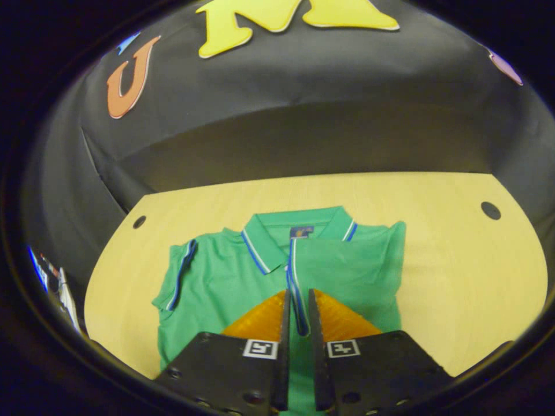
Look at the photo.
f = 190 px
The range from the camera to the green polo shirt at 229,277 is 0.226 meters.
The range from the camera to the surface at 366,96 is 0.209 meters.
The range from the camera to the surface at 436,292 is 0.136 meters.
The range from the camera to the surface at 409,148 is 0.266 meters.
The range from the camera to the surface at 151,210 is 0.454 meters.
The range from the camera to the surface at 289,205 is 0.328 meters.
